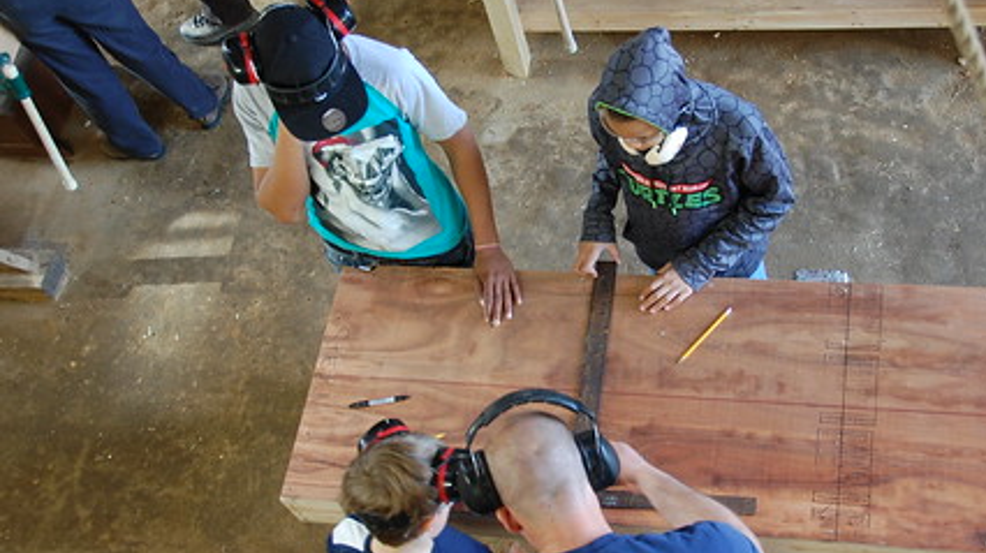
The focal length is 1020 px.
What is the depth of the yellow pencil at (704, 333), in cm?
245.5
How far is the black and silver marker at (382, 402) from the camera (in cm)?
249.0
